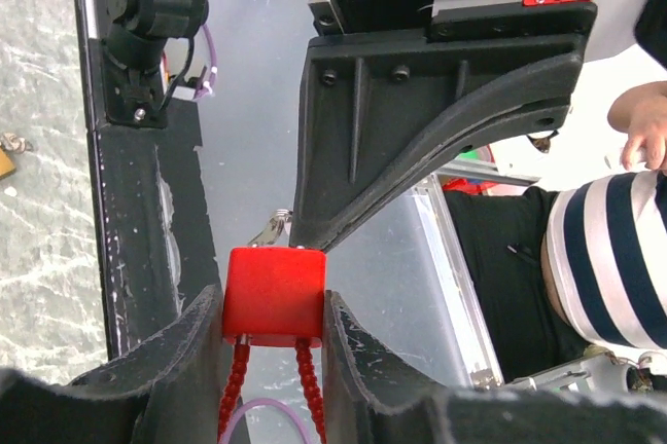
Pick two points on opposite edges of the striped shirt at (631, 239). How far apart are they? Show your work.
Real span ~ 33.1 cm
Opposite edges: (619, 174), (651, 348)
Span in pixels = sqrt((651 - 619)**2 + (348 - 174)**2) = 177 px
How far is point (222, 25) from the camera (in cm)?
65.4
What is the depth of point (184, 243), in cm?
49.7
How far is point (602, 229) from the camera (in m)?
0.820
